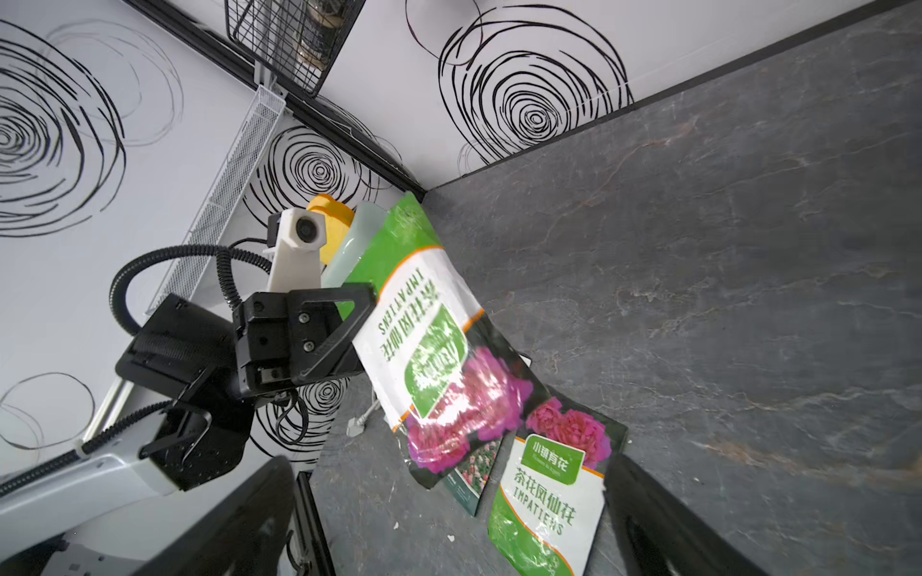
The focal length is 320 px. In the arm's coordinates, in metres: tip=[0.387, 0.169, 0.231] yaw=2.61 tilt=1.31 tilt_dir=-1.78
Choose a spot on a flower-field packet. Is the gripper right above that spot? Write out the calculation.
Flower-field packet: at (459, 390)
Spot straight below the gripper: (720, 528)
Gap right in the picture ≈ -0.048 m
Gap up in the picture ≈ 0.051 m
Picture right, in the arm's axes = (cos(yaw), sin(yaw)) = (cos(2.61), sin(2.61)) = (-0.862, 0.507)
Picture up, in the arm's axes = (-sin(yaw), cos(yaw)) = (-0.507, -0.862)
Move = gap right * picture right + gap up * picture up = -0.048 * (-0.862, 0.507) + 0.051 * (-0.507, -0.862) = (0.016, -0.068) m
Goal = tip + move = (0.387, 0.169) + (0.016, -0.068) = (0.403, 0.101) m
Length of the move = sqrt(0.016^2 + (-0.068)^2) = 0.070 m
Lined up (within 0.02 m)? 0.070 >= 0.02, so no
